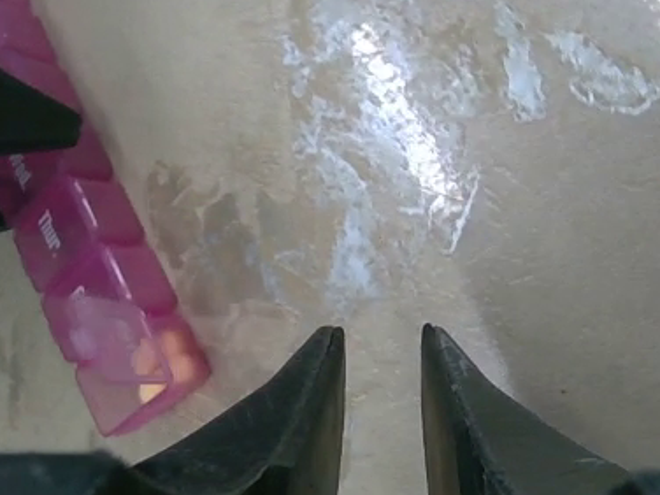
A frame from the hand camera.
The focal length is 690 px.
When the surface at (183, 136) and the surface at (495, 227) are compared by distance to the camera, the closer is the surface at (495, 227).
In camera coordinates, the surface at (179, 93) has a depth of 245 millimetres.
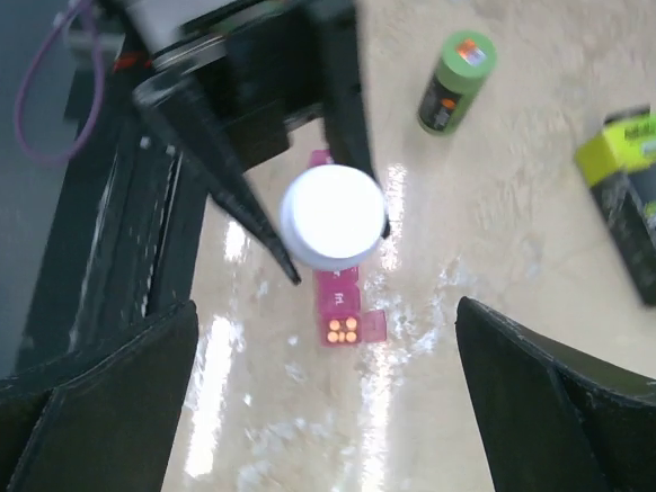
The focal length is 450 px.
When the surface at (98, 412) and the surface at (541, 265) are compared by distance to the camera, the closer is the surface at (98, 412).
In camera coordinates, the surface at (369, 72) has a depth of 508 millimetres.
